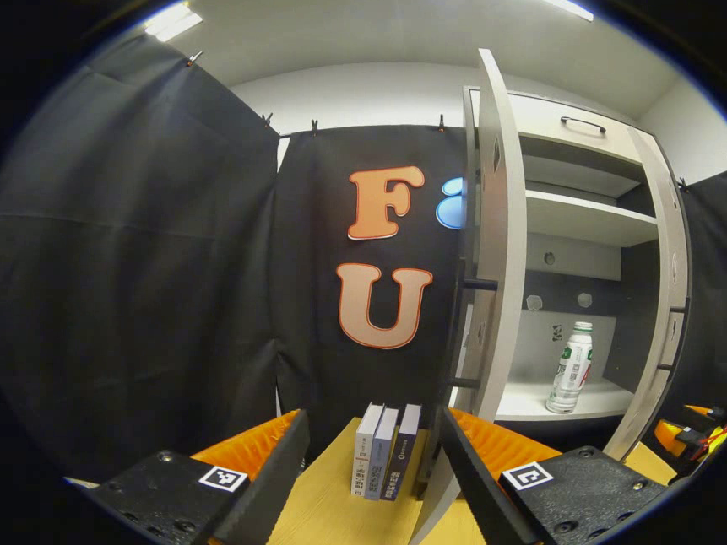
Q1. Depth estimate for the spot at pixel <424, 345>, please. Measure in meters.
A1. 0.85 metres

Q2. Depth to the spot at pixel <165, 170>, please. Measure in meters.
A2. 0.53 metres

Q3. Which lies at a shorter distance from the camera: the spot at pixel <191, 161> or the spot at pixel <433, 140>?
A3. The spot at pixel <191, 161>

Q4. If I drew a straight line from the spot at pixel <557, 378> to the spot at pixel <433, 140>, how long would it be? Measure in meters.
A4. 0.99 metres

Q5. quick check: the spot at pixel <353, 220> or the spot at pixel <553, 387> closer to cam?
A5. The spot at pixel <553, 387>

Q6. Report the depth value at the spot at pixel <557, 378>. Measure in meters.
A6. 0.38 metres

